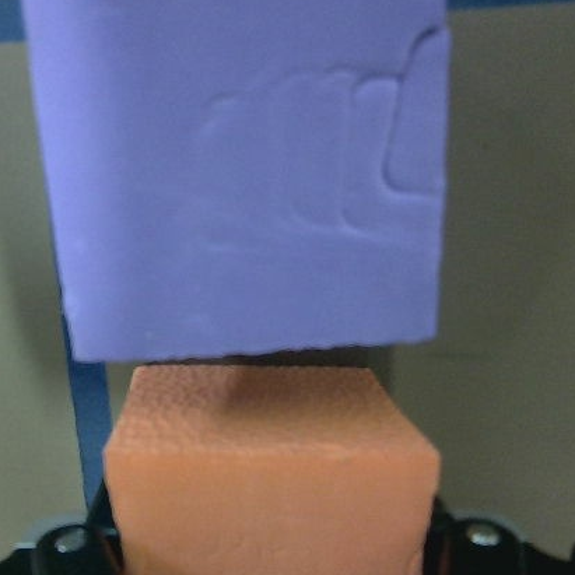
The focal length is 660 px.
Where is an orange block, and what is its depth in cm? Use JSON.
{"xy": [273, 488], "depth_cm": 11.7}
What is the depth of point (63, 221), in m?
0.099
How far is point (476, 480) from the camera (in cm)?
17.5
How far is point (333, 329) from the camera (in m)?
0.101
